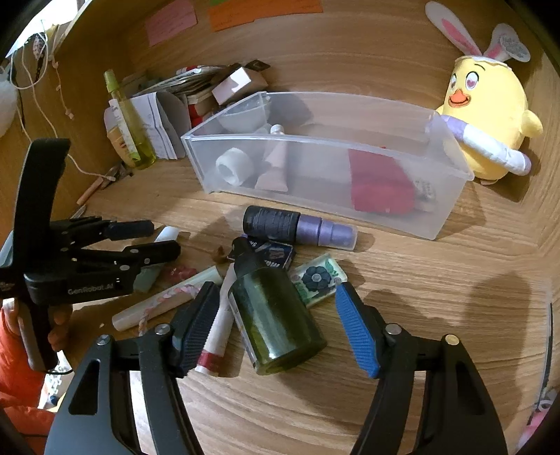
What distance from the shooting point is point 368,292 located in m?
0.138

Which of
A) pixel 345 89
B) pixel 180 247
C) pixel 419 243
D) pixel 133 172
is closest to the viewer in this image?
pixel 419 243

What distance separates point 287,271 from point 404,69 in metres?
0.355

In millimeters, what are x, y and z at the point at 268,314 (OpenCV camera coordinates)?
(-3, 40, 101)

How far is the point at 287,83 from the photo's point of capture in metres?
0.320

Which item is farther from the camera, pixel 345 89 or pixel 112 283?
pixel 345 89

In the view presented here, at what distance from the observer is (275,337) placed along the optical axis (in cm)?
9.3

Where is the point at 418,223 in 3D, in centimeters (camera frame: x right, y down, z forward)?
(11.8, -0.8, 15.0)

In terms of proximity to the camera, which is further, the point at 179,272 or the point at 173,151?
the point at 173,151

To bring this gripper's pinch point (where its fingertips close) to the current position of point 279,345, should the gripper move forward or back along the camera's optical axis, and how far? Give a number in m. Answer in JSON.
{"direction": "back", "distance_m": 0.039}

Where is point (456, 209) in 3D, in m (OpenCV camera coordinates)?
(0.193, -0.026, 0.171)

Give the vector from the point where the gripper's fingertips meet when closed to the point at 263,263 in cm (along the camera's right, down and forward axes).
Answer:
(-0.9, -1.8, 0.4)

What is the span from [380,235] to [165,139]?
34.6cm

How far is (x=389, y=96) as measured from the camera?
27.0 centimetres

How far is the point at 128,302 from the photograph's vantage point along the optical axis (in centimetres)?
16.0

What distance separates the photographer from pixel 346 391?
0.317 ft

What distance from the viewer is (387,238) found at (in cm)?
16.5

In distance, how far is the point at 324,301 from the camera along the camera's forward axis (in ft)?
0.460

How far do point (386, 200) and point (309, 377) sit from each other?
136 millimetres

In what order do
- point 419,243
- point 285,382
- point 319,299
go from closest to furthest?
1. point 285,382
2. point 319,299
3. point 419,243

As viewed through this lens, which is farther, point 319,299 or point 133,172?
point 133,172

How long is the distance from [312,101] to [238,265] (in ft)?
0.795

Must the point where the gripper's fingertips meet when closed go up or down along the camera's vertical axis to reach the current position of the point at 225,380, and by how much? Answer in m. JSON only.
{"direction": "down", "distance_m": 0.057}

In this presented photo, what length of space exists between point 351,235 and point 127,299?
0.205 metres

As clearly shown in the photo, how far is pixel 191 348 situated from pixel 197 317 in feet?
0.048

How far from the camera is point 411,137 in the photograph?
0.735 feet

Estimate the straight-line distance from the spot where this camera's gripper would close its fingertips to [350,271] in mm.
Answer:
60
